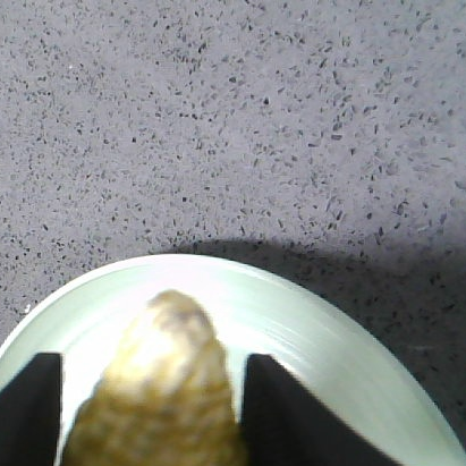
The horizontal offset in the image from the tool tip to the white plate at x=262, y=312 is 3.6 centimetres to the right.
For the fingertips to be even with the white plate at x=262, y=312, the arm must advance 6.5 centimetres.
